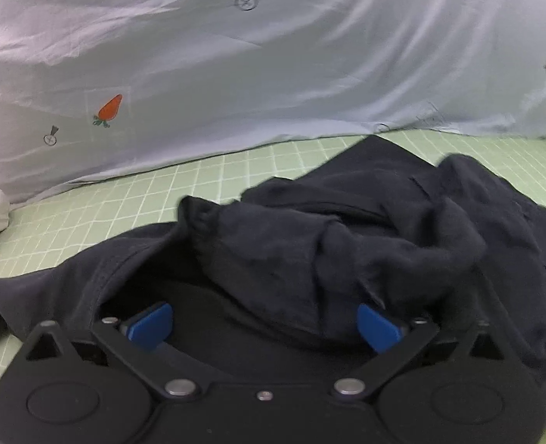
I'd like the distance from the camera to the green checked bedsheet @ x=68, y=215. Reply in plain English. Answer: I'd say 0.373 m.
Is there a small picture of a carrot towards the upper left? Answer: Yes, an orange one.
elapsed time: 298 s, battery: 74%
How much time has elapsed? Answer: The elapsed time is 298 seconds.
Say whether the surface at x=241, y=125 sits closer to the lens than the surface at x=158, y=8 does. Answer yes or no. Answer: no
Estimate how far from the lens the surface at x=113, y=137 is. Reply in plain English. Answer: It's roughly 0.406 m from the lens.
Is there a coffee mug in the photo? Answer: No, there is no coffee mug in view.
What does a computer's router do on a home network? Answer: It passes data between the devices at home and the internet.
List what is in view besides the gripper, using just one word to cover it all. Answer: Fabrics
